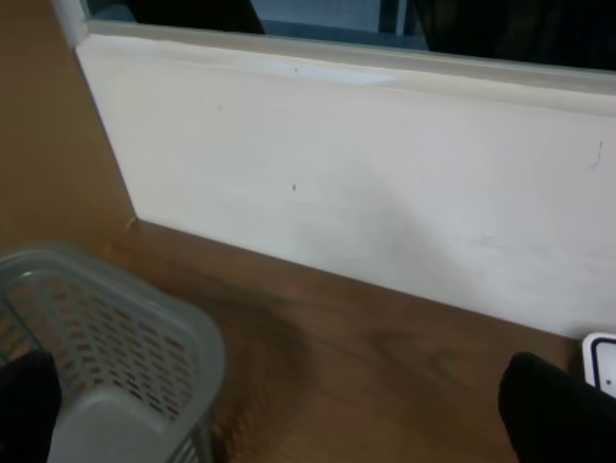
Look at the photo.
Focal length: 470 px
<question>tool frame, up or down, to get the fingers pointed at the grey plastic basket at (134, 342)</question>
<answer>Go down.</answer>
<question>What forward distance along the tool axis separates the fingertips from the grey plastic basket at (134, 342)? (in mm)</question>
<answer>Still 319 mm.</answer>
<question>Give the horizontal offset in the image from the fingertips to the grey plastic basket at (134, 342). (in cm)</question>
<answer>Looks like 15.4 cm left.</answer>
